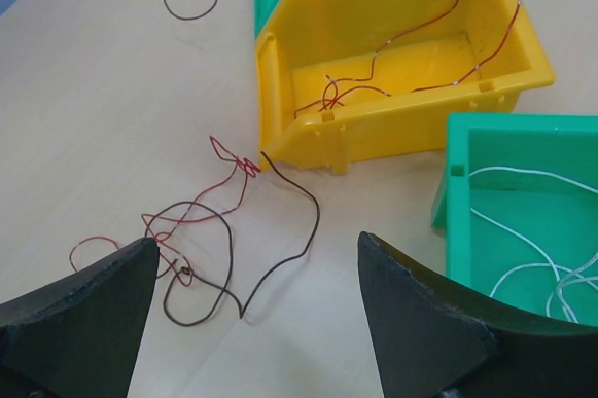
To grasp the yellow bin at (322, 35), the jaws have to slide right.
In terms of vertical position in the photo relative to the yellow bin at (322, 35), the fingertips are further down.
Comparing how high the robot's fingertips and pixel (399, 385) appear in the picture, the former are higher.
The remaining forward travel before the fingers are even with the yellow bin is 0.22 m.
